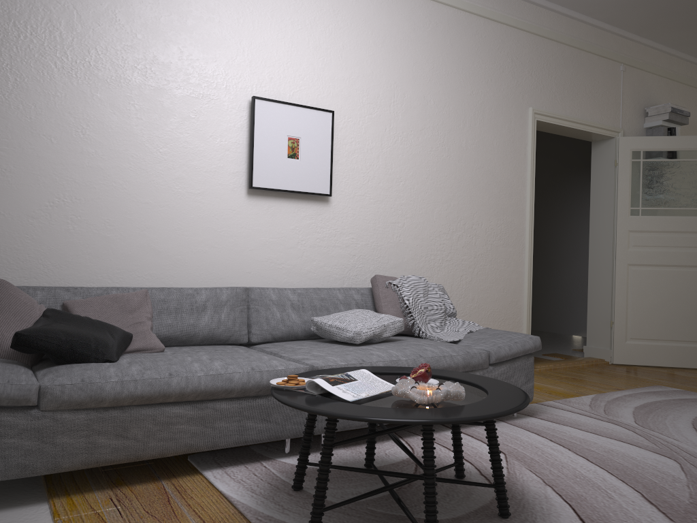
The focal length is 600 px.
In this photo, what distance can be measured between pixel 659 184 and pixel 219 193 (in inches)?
163

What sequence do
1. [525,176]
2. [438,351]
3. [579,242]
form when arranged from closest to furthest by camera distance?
[438,351], [525,176], [579,242]

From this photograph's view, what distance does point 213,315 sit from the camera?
3.28 meters

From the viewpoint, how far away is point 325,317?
348cm

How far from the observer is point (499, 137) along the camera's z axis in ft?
16.3

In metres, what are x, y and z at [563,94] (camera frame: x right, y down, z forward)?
(1.70, -1.50, 5.39)

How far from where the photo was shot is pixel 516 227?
16.7 feet

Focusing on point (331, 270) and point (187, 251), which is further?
point (331, 270)

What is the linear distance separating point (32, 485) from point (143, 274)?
1.35m

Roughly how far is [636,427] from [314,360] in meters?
1.91

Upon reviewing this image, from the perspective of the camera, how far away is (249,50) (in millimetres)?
3785

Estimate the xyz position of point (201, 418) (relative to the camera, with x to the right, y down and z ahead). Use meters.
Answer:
(-0.70, 0.64, 2.48)

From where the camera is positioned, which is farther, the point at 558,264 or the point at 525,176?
the point at 558,264

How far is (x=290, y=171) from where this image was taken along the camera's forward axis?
3877 mm

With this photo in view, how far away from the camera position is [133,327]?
9.59ft

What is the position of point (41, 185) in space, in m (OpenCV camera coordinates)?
(-1.74, -0.40, 3.17)

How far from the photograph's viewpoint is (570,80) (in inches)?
214

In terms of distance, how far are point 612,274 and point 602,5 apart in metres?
2.43

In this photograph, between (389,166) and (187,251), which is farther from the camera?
(389,166)

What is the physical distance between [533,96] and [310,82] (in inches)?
84.6

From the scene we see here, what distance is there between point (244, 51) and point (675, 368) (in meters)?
4.69

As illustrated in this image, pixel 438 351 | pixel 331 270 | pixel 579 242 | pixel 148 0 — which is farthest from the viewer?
pixel 579 242

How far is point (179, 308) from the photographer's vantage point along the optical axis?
10.5 feet
